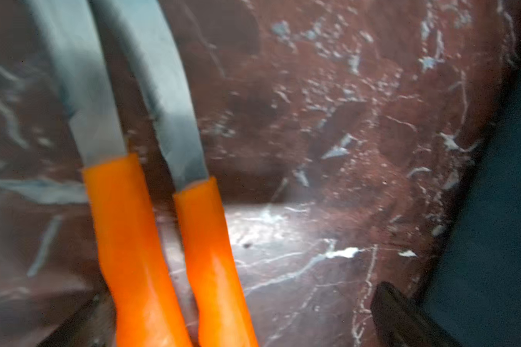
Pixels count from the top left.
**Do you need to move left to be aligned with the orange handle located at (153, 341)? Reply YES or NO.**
YES

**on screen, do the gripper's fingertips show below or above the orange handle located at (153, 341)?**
above

